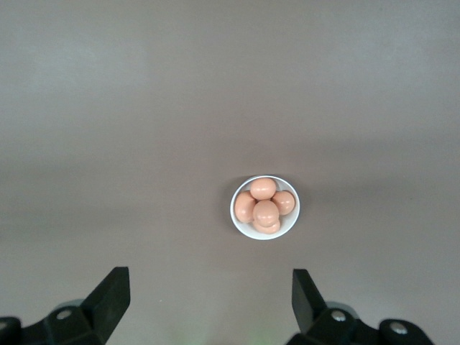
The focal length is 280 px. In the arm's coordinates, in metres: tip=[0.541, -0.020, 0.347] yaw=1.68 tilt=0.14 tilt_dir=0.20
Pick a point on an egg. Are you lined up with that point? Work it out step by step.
Egg: at (283, 199)
Spot straight below the gripper: (220, 158)
Offset right in the image ~ 0.105 m
Offset up in the image ~ -0.063 m
Image right, in the arm's axes = (cos(yaw), sin(yaw)) = (cos(1.68), sin(1.68)) = (-0.109, 0.994)
Image up, in the arm's axes = (-sin(yaw), cos(yaw)) = (-0.994, -0.109)
Move = offset right * image right + offset up * image up = 0.105 * (-0.109, 0.994) + (-0.063) * (-0.994, -0.109) = (0.051, 0.111) m
Target = tip + move = (0.541, -0.020) + (0.051, 0.111) = (0.592, 0.091) m
Distance to move = sqrt(0.051**2 + 0.111**2) = 0.122 m
Lined up (within 0.02 m)? 0.122 >= 0.02, so no
